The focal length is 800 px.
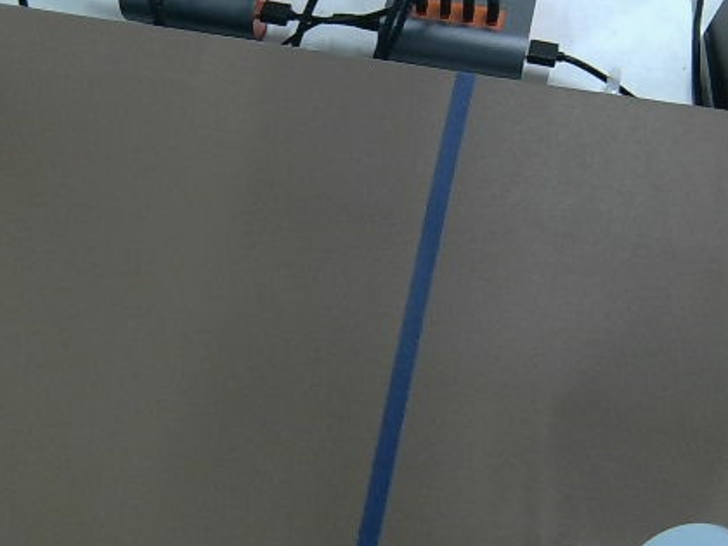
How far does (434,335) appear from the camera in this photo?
386 mm

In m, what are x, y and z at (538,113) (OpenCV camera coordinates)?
(0.088, -0.080, 0.404)

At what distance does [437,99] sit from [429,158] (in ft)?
0.105

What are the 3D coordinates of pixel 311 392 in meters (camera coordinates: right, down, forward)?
(-0.026, 0.058, 0.387)

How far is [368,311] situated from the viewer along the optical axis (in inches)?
15.44

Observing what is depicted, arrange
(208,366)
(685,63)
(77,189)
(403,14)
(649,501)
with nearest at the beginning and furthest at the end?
1. (649,501)
2. (208,366)
3. (77,189)
4. (403,14)
5. (685,63)

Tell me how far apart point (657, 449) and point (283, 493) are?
6.88 inches

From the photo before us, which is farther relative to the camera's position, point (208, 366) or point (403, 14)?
point (403, 14)

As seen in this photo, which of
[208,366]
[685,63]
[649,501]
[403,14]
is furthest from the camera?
[685,63]

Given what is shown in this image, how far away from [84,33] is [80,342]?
0.557 ft

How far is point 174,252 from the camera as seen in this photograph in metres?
0.410

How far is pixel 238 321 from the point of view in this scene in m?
0.398

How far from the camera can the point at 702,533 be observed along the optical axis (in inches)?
10.50

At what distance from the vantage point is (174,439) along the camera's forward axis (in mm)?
389

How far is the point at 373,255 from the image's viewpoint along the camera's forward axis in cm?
39.8

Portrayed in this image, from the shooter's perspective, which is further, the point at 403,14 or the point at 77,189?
the point at 403,14

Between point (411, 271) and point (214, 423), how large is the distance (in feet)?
0.398

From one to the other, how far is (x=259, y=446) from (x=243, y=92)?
0.183 m

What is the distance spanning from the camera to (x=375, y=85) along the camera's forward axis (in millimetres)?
417

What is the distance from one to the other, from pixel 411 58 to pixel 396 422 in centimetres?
24.3

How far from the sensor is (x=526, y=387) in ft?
1.233

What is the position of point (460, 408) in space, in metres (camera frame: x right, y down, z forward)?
(0.046, 0.064, 0.377)

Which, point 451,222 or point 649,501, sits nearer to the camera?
point 649,501
